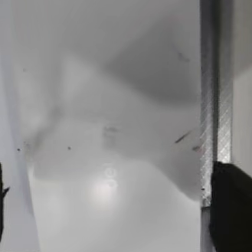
Euclidean distance to the eraser at [111, 132] from fingertips - 0.024 meters.
